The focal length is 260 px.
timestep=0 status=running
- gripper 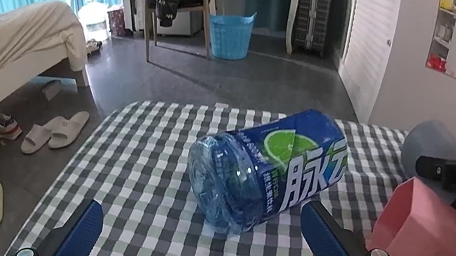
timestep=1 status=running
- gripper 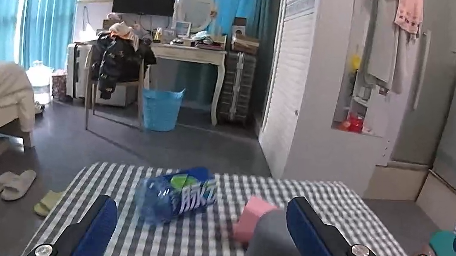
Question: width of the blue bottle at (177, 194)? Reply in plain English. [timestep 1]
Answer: 6.1 centimeters

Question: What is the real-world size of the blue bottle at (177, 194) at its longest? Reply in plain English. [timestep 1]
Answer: It's 11.9 centimeters long.

